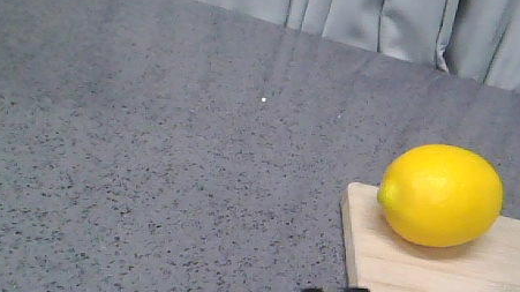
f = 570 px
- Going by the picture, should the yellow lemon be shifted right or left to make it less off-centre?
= left
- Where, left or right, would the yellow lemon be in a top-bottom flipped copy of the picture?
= right
